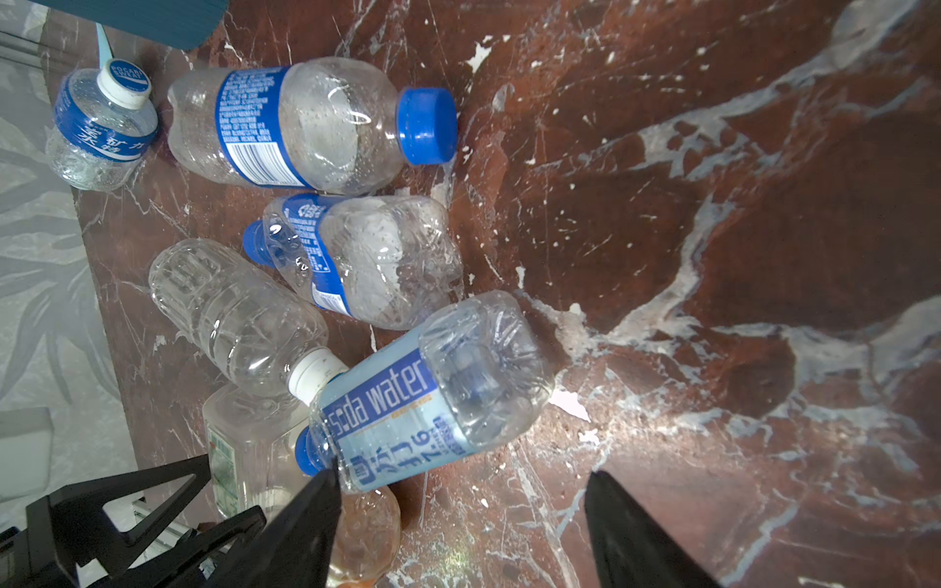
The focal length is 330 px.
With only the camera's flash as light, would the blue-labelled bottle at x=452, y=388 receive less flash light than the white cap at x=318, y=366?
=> no
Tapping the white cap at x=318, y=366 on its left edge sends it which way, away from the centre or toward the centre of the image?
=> toward the centre
